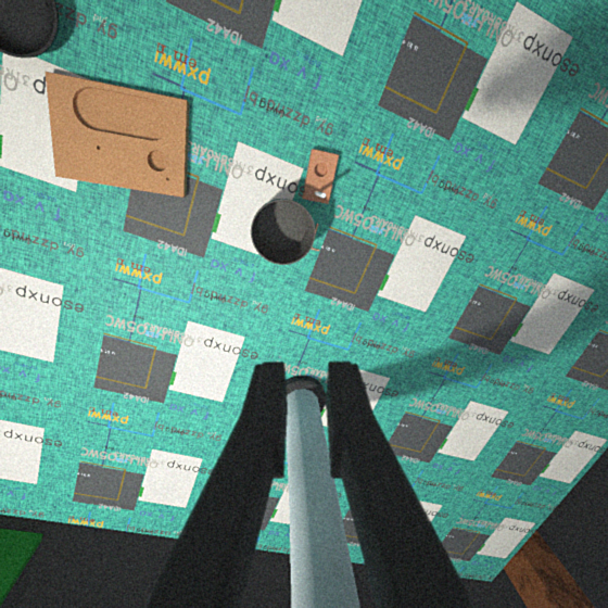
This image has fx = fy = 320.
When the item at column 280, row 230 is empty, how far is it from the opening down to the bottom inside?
about 6.2 centimeters
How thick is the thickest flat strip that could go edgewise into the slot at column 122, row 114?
about 4.6 centimeters
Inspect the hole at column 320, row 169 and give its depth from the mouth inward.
about 0.9 centimeters
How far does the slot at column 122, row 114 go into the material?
about 0.7 centimeters
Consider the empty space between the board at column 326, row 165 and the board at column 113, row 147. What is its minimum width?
about 15.9 centimeters
